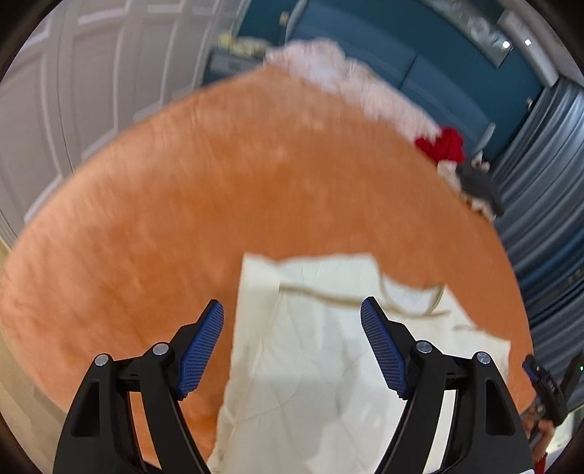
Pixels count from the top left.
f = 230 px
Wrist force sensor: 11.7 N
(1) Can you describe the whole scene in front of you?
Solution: I'm looking over a wide, flat surface with an orange-brown cover, which looks like a bed, with a crumpled pale cloth lying on it near my two black gripper fingers. At the far end there are some bunched-up light fabric and a small red item against a blue background. There are pale panels on the left and grey curtain-like folds on the right.
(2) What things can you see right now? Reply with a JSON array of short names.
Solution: ["orange-brown bed cover", "crumpled pale cloth", "bunched light fabric", "red item", "dark item beside the red one", "grey curtain-like folds", "pale panels", "black gripper fingers"]
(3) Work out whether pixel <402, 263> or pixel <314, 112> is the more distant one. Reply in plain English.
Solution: Pixel <314, 112> is further.
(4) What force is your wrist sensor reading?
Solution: 11.7 N
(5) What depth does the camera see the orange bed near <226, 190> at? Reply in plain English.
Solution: Roughly 0.337 meters.
